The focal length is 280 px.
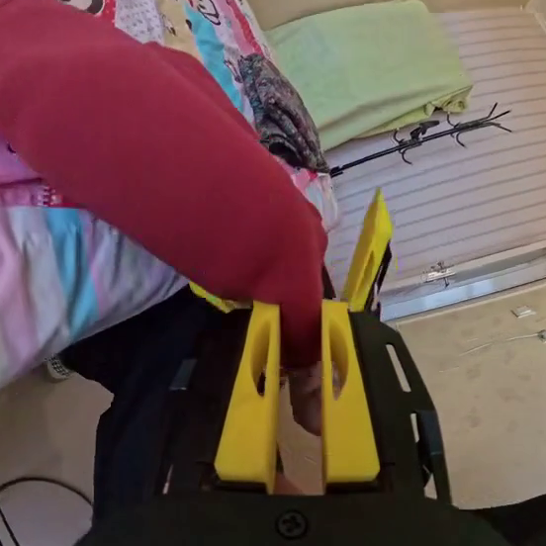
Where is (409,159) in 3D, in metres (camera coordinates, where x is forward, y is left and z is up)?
(2.273, -1.217, 1.074)

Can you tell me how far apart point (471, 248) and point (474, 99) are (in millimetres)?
1454

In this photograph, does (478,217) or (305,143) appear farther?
(478,217)

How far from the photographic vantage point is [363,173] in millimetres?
2467

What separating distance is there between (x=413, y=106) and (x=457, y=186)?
83.2 centimetres

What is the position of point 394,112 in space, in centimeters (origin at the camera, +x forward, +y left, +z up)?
(198.8, -95.2, 136.4)

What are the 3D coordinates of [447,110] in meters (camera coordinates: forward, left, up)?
(1.942, -1.466, 1.493)

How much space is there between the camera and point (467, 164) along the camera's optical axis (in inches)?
81.95

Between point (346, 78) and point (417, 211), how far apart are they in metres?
1.330

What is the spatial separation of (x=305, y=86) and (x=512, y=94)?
199.2 centimetres

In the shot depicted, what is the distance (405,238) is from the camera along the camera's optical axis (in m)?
2.474

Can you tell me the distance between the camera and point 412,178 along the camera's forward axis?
2308 mm

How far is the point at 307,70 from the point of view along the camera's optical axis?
1.956m

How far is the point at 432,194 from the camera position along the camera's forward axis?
89.49 inches

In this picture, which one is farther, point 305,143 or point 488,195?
point 488,195

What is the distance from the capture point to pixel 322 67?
6.297 feet

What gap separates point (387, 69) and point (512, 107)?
1.319 m

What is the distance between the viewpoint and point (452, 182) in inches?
85.75

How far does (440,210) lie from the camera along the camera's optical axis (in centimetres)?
228.3

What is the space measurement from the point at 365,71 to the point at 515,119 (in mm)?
1521
